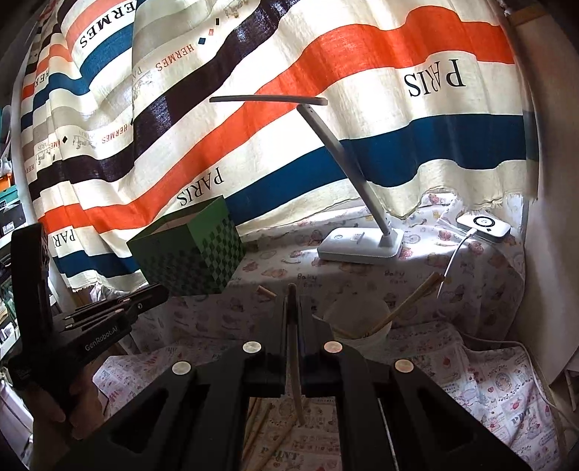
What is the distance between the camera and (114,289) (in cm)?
46.0

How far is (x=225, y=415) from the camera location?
0.04m

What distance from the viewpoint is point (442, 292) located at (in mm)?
305

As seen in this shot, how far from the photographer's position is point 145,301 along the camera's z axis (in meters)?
0.17

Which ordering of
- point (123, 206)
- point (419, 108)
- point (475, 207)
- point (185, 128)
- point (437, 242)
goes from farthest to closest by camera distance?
point (123, 206)
point (185, 128)
point (437, 242)
point (419, 108)
point (475, 207)

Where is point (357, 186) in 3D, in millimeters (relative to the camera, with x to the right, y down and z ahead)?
(93, -68, 300)

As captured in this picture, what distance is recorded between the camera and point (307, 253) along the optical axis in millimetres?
405

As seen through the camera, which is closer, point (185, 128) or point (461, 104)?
point (461, 104)

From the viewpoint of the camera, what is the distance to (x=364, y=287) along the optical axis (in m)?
0.33

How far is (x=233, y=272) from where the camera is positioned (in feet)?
1.36

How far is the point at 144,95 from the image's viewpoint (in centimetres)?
28.2

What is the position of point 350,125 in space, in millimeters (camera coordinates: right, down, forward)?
(76, -138, 256)

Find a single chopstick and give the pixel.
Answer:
(295,382)

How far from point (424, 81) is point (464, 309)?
37.5 centimetres

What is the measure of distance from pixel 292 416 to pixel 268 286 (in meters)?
0.21

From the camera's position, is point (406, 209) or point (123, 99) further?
point (123, 99)

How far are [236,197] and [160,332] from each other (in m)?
0.41

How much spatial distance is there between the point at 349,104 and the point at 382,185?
110 millimetres
